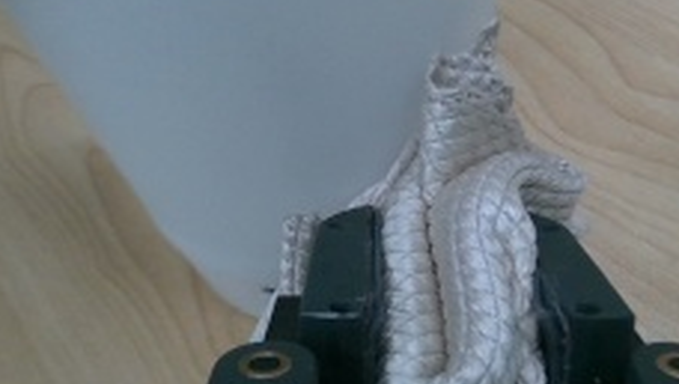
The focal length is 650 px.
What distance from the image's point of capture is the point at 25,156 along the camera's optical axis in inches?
8.06

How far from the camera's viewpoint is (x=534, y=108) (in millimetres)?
177

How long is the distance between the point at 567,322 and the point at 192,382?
3.96 inches

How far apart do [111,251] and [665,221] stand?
141 mm

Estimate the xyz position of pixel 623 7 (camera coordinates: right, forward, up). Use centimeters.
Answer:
(8.7, 19.3, 5.6)

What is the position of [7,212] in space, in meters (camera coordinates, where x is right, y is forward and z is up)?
(-0.095, 0.192, -0.006)

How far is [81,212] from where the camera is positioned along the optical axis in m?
0.186

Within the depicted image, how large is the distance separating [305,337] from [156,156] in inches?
2.13

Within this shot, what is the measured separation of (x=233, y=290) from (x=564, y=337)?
0.299ft

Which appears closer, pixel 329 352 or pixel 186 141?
pixel 329 352

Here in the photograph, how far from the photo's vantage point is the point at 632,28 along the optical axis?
188 mm

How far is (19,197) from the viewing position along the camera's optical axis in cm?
19.4

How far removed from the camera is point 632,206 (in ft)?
0.502

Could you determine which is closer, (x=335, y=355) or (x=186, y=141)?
(x=335, y=355)

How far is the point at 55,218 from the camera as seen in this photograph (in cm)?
18.7

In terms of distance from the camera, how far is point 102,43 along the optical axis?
0.303ft

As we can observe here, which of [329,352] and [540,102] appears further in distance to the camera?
[540,102]

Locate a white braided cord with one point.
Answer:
(469, 322)
